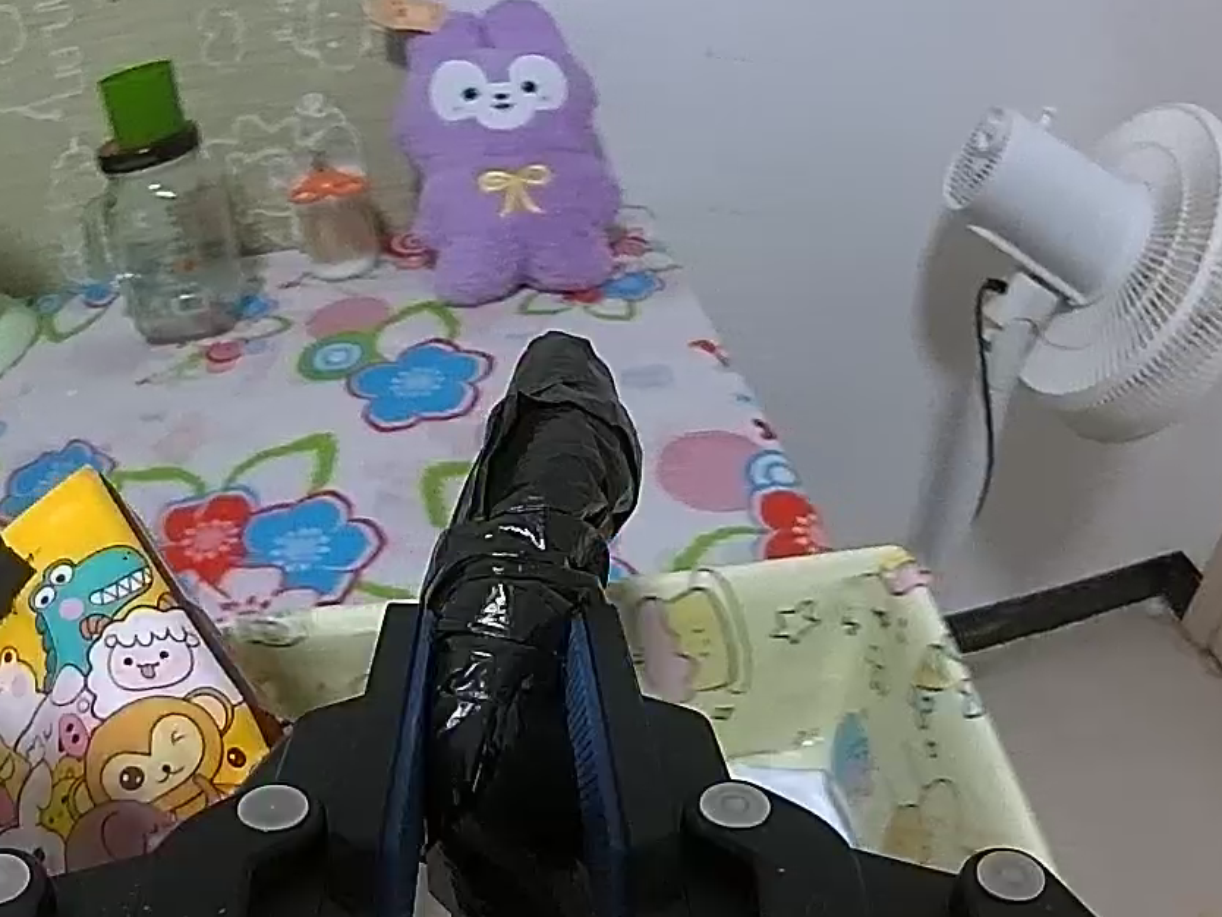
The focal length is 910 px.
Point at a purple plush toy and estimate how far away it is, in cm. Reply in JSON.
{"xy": [491, 119], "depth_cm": 56.5}
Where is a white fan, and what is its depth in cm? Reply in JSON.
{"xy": [1143, 239], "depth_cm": 53.6}
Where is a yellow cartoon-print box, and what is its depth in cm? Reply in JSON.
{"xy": [101, 721], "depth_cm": 12.2}
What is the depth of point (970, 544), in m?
0.983
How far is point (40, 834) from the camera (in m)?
0.113
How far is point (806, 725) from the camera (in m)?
0.259
